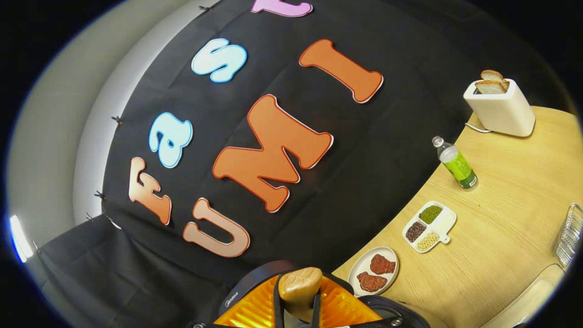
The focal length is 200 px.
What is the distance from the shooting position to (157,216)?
2.503 feet

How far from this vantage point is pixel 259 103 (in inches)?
25.11

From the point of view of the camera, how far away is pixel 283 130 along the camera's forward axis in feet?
2.131

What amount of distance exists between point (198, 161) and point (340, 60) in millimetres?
675

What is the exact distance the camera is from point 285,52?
1.960ft

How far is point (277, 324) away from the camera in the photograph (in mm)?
66

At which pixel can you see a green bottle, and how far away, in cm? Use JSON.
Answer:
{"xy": [457, 165], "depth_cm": 37.3}

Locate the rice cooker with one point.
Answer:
(408, 324)

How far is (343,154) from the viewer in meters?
0.651

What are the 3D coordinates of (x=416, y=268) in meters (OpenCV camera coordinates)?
(0.351, 0.315, 0.383)

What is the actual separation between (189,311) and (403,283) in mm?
889

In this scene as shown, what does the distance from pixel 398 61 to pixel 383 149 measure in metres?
0.407

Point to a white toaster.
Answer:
[501,108]

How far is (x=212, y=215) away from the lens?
73.4cm

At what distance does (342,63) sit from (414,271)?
779 mm

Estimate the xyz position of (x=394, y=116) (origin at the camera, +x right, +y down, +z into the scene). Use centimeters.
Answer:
(36.0, -20.2, 61.1)

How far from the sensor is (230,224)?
0.738 meters

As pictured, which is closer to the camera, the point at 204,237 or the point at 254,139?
the point at 254,139

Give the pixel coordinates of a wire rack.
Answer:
[569,232]

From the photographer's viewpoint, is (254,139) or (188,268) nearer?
(254,139)

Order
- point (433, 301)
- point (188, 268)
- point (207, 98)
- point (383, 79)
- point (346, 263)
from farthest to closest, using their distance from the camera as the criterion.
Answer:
1. point (188, 268)
2. point (346, 263)
3. point (207, 98)
4. point (383, 79)
5. point (433, 301)
